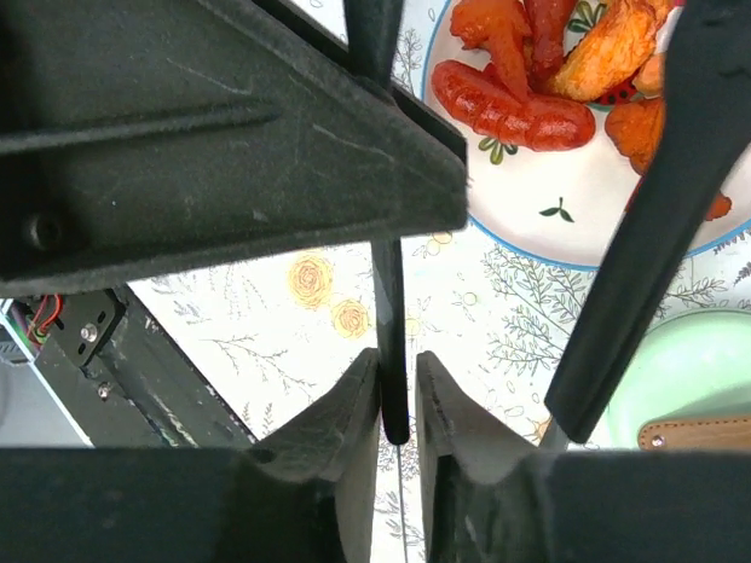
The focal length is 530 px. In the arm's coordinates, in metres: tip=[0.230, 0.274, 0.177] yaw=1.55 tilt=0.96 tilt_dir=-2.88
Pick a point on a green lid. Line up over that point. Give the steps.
Green lid: at (722, 361)
Spot straight below the gripper: (509, 335)
Error right in the image ≈ 0.105 m
Error up in the image ≈ -0.011 m
Image right, in the arm's axes = (cos(yaw), sin(yaw)) = (cos(1.55), sin(1.55)) = (0.021, 1.000)
Image up, in the arm's axes = (-sin(yaw), cos(yaw)) = (-1.000, 0.021)
Move = error right * image right + error up * image up = 0.105 * (0.021, 1.000) + (-0.011) * (-1.000, 0.021) = (0.013, 0.105) m
Goal = tip + move = (0.230, 0.274) + (0.013, 0.105) = (0.243, 0.379) m
Length of the move = sqrt(0.013^2 + 0.105^2) = 0.106 m
Lined up to begin with (within 0.02 m)? 0.106 >= 0.02, so no
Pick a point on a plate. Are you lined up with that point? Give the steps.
Plate: at (530, 184)
Spot straight below the gripper: (509, 335)
Error right in the image ≈ 0.014 m
Error up in the image ≈ 0.085 m
Image right, in the arm's axes = (cos(yaw), sin(yaw)) = (cos(1.55), sin(1.55)) = (0.021, 1.000)
Image up, in the arm's axes = (-sin(yaw), cos(yaw)) = (-1.000, 0.021)
Move = error right * image right + error up * image up = 0.014 * (0.021, 1.000) + 0.085 * (-1.000, 0.021) = (-0.085, 0.016) m
Goal = tip + move = (0.230, 0.274) + (-0.085, 0.016) = (0.145, 0.290) m
Length of the move = sqrt((-0.085)^2 + 0.016^2) = 0.086 m
Lined up (within 0.02 m)? 0.086 >= 0.02, so no
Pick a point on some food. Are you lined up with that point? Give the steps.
Food: at (544, 123)
Spot straight below the gripper: (509, 335)
Error right in the image ≈ 0.026 m
Error up in the image ≈ 0.109 m
Image right, in the arm's axes = (cos(yaw), sin(yaw)) = (cos(1.55), sin(1.55)) = (0.021, 1.000)
Image up, in the arm's axes = (-sin(yaw), cos(yaw)) = (-1.000, 0.021)
Move = error right * image right + error up * image up = 0.026 * (0.021, 1.000) + 0.109 * (-1.000, 0.021) = (-0.108, 0.028) m
Goal = tip + move = (0.230, 0.274) + (-0.108, 0.028) = (0.122, 0.302) m
Length of the move = sqrt((-0.108)^2 + 0.028^2) = 0.112 m
Lined up (within 0.02 m)? 0.112 >= 0.02, so no
